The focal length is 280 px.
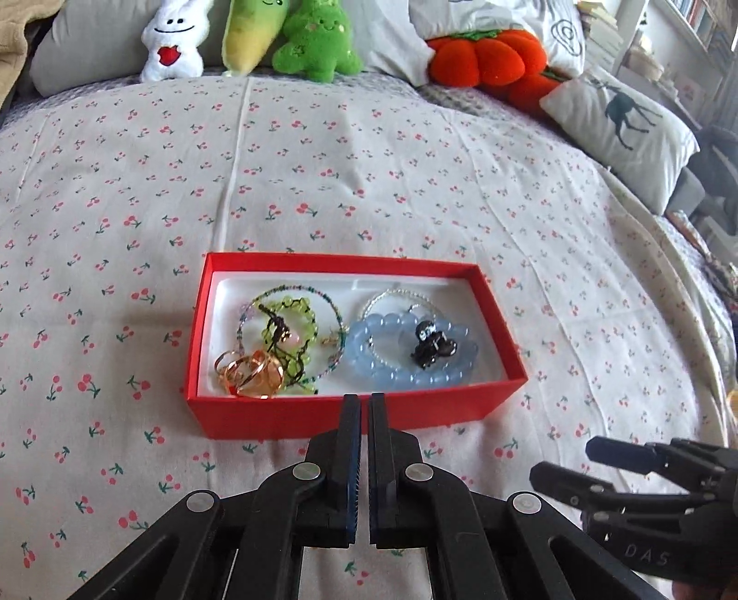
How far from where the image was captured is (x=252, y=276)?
19.4cm

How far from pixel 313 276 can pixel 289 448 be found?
4.05 inches

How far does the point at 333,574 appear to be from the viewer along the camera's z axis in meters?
0.138

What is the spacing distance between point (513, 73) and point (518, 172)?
39.9cm

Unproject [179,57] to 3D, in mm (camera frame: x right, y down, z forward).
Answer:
(-317, -422, 380)

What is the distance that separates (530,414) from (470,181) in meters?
0.299

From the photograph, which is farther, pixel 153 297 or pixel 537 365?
pixel 537 365

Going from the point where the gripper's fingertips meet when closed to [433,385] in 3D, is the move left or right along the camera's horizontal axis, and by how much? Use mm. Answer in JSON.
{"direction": "right", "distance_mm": 35}

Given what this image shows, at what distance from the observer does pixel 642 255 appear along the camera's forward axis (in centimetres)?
38.6

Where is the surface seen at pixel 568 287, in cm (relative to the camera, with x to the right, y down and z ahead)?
(21.2, -2.4, 31.9)

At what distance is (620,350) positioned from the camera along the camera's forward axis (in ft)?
0.928

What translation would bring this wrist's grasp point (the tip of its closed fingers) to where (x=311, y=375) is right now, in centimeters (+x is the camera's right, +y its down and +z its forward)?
(-2.9, -0.1, 3.9)

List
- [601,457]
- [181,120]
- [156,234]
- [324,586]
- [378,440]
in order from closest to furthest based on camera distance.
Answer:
[378,440] < [324,586] < [601,457] < [156,234] < [181,120]

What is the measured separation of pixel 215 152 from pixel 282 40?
1.126ft

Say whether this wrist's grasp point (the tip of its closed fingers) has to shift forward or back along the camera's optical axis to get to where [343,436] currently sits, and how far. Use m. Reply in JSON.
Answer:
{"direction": "back", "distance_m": 0.040}

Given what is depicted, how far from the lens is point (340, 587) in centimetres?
13.3

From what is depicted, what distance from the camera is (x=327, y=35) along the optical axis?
43.5cm

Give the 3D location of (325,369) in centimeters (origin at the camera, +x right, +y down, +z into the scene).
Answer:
(-2.3, 3.1, 17.4)

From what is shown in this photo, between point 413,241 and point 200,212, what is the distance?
18.9 centimetres

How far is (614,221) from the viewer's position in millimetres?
436

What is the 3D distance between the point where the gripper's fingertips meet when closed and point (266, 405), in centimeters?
4.6

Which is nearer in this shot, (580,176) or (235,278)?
(235,278)

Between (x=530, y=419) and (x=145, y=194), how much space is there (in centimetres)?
38.0

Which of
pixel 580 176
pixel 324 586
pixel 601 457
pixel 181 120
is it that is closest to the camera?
pixel 324 586

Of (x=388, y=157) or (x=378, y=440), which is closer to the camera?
(x=378, y=440)

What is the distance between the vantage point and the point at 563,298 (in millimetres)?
307

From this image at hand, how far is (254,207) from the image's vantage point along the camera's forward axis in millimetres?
272
